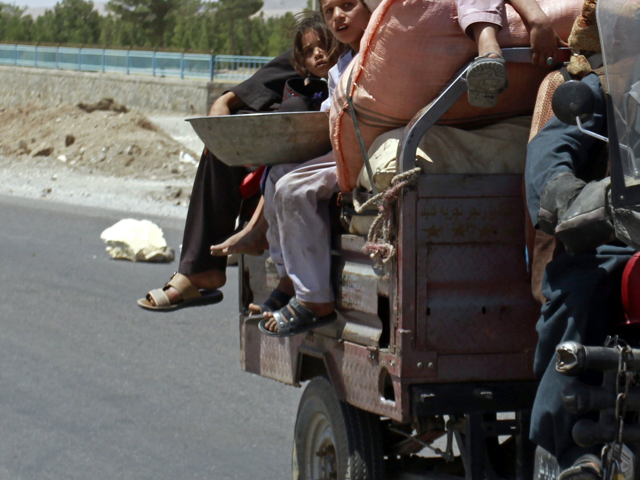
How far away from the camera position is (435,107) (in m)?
4.61

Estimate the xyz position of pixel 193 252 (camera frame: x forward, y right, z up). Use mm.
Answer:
(6265, -497, -47)

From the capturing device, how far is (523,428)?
4740 mm

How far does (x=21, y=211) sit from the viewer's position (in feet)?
62.9

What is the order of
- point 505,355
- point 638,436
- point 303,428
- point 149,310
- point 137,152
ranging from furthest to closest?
point 137,152 → point 149,310 → point 303,428 → point 505,355 → point 638,436

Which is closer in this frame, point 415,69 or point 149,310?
point 415,69

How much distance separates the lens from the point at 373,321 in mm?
4905

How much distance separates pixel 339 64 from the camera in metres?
5.43

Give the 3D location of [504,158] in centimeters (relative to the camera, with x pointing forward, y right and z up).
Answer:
(480, 57, 25)

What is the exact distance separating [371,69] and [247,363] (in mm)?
1647

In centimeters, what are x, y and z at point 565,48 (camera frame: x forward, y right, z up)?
(479, 77, 60)

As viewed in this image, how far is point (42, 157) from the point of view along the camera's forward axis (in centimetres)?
2781

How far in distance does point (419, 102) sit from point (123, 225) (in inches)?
394

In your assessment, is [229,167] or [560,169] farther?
[229,167]

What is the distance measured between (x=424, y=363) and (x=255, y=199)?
1.73 metres

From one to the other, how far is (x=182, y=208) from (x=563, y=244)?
55.3 feet

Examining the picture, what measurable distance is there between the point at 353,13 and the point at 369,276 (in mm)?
1036

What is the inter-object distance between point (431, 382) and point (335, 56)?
154cm

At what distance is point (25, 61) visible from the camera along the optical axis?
5587cm

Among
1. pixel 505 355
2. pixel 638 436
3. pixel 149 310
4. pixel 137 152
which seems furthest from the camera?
pixel 137 152

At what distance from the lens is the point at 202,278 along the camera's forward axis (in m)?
6.31

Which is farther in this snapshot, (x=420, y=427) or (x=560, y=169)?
(x=420, y=427)

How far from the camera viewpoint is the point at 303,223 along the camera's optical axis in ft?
17.2
